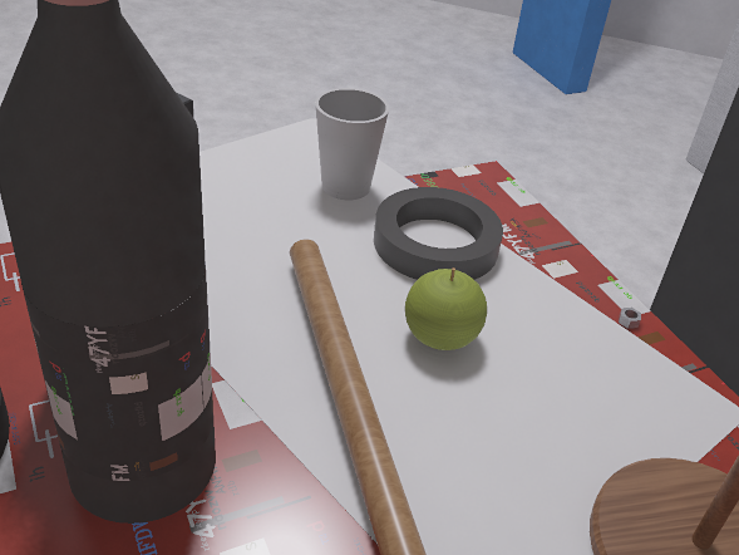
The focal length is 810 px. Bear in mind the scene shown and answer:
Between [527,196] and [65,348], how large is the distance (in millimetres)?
514

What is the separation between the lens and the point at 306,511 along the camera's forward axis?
1.625 ft

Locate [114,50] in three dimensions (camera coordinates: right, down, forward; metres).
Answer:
(-0.102, -0.091, 0.332)

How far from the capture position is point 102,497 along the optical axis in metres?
0.467

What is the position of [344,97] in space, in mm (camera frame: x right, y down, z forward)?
(-23, -166, 753)

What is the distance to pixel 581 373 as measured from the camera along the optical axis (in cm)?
60.8

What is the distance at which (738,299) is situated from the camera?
1018 millimetres

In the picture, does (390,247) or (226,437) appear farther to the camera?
(390,247)

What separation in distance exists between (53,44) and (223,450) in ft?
0.941

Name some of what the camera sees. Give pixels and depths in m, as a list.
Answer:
- bottle (109, 250): 0.358 m
- nut (630, 318): 0.651 m
- cup (349, 140): 0.714 m

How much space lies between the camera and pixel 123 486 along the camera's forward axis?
0.458 meters

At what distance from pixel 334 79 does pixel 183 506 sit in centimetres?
202.9

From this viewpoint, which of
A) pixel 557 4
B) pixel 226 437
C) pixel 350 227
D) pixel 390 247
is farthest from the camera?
pixel 557 4

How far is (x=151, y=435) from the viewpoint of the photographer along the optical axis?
17.22 inches

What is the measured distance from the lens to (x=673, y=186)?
6.844 feet

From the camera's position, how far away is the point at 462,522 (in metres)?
0.496

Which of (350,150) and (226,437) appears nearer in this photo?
(226,437)

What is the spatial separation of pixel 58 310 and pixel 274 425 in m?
0.201
